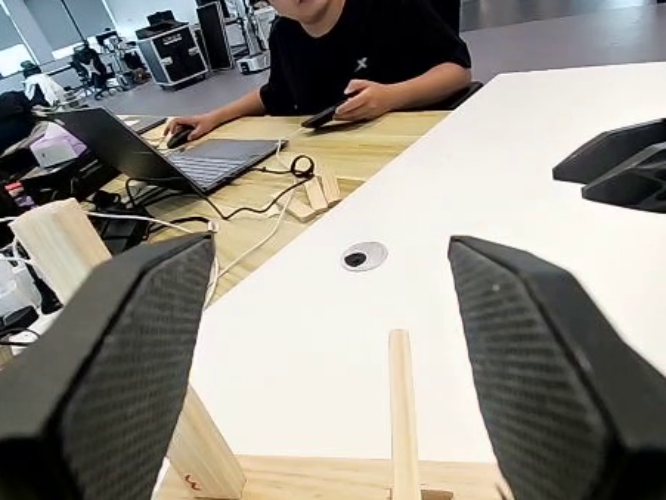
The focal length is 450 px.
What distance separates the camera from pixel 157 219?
2.348 feet

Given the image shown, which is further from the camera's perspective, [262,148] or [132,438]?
[262,148]

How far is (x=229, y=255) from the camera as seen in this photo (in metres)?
0.572

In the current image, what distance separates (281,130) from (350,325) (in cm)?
62.4

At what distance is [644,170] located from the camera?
19.2 centimetres

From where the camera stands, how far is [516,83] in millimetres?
800

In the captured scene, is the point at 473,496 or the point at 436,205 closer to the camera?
the point at 473,496

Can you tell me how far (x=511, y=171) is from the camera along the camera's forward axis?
0.559m

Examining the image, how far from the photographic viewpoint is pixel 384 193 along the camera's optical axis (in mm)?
593

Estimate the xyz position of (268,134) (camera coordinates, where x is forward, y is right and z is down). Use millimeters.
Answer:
(934, -137, -244)

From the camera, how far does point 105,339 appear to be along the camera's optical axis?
6.0 cm

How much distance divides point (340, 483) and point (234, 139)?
798 mm

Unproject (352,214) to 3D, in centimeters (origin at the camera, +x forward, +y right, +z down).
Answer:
(57.0, 2.4, -4.6)

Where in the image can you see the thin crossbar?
(402, 460)

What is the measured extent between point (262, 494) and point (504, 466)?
0.240 metres

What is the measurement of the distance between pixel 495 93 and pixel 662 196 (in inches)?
25.94

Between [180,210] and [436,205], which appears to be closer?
[436,205]

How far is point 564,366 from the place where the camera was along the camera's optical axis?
5.8 cm
